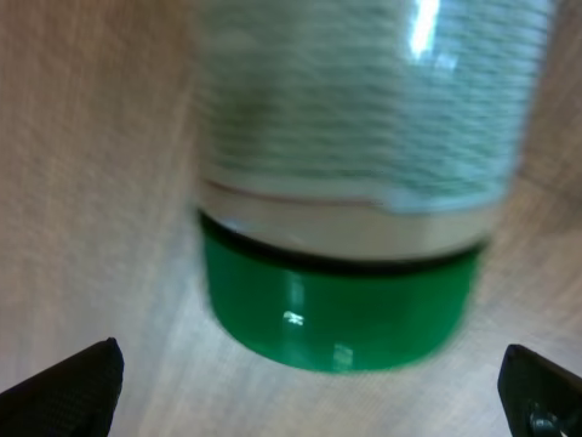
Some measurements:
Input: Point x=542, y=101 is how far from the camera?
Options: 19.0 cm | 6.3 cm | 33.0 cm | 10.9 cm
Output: 10.9 cm
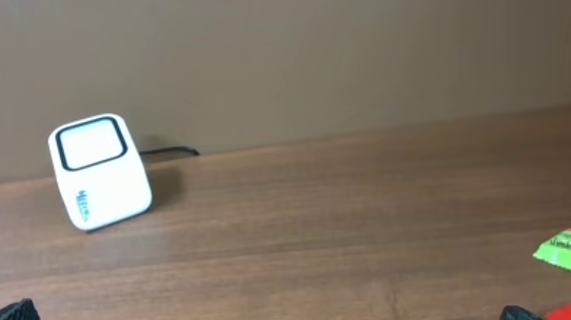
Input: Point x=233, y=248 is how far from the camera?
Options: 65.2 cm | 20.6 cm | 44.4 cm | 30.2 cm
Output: 44.4 cm
